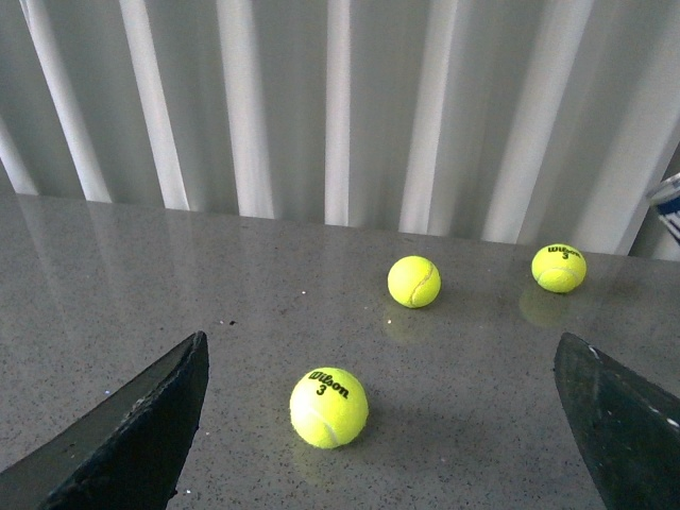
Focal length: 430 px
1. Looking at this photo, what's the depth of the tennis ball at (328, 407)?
Approximately 13.5 inches
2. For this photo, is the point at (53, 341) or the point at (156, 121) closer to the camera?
The point at (53, 341)
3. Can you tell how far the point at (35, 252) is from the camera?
Approximately 24.8 inches
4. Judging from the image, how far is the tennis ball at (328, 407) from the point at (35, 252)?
Approximately 21.6 inches
